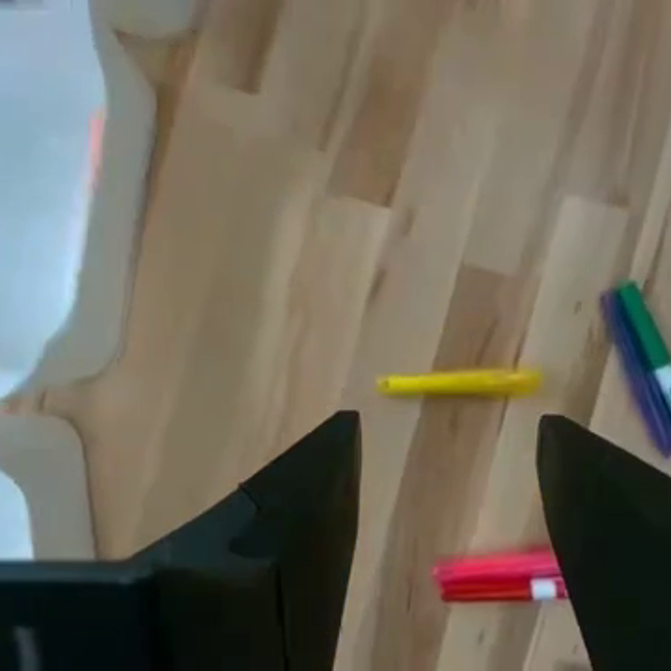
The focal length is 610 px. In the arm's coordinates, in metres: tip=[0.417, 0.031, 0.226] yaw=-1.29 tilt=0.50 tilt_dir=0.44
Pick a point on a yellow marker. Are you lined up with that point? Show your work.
Yellow marker: at (457, 383)
Where the gripper would land: (460, 436)
Offset right in the picture ≈ 0.000 m
Offset up in the picture ≈ 0.027 m
Picture right, in the arm's axes = (cos(yaw), sin(yaw)) = (cos(-1.29), sin(-1.29)) = (0.277, -0.961)
Picture up, in the arm's axes = (-sin(yaw), cos(yaw)) = (0.961, 0.277)
Move = offset right × picture right + offset up × picture up = 0.000 × (0.277, -0.961) + 0.027 × (0.961, 0.277) = (0.026, 0.007) m
Goal = tip + move = (0.417, 0.031) + (0.026, 0.007) = (0.443, 0.038) m
Length of the move = √(0.026² + 0.007²) = 0.027 m
Lined up (within 0.02 m)? 0.027 ≥ 0.02, so no
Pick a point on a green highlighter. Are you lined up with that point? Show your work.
Green highlighter: at (647, 332)
Where the gripper would land: (460, 436)
Offset right in the picture ≈ 0.096 m
Offset up in the picture ≈ 0.051 m
Picture right, in the arm's axes = (cos(yaw), sin(yaw)) = (cos(-1.29), sin(-1.29)) = (0.277, -0.961)
Picture up, in the arm's axes = (-sin(yaw), cos(yaw)) = (0.961, 0.277)
Move = offset right × picture right + offset up × picture up = 0.096 × (0.277, -0.961) + 0.051 × (0.961, 0.277) = (0.076, -0.078) m
Goal = tip + move = (0.417, 0.031) + (0.076, -0.078) = (0.493, -0.047) m
Length of the move = √(0.076² + (-0.078)²) = 0.109 m
Lined up (within 0.02 m)? 0.109 ≥ 0.02, so no
